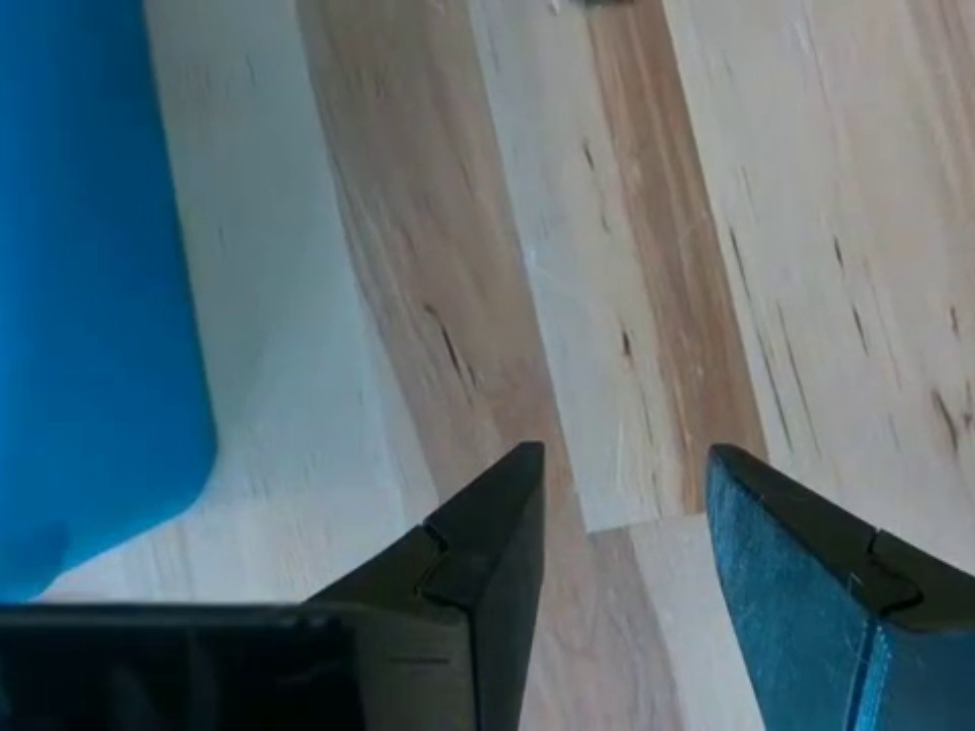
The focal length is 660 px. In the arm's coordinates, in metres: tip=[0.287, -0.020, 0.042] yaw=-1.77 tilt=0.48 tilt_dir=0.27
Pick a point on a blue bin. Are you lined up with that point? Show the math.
Blue bin: pixel (41, 305)
Where the gripper would land: (661, 468)
Offset right in the image ≈ -0.115 m
Offset up in the image ≈ 0.034 m
Image right, in the arm's axes = (cos(yaw), sin(yaw)) = (cos(-1.77), sin(-1.77)) = (-0.198, -0.980)
Image up, in the arm's axes = (-sin(yaw), cos(yaw)) = (0.980, -0.198)
Move = offset right × image right + offset up × image up = -0.115 × (-0.198, -0.980) + 0.034 × (0.980, -0.198) = (0.056, 0.106) m
New position = tip + move = (0.287, -0.020) + (0.056, 0.106) = (0.343, 0.086) m
Distance to move = √(0.056² + 0.106²) = 0.120 m
Lined up (within 0.02 m)? 0.120 ≥ 0.02, so no
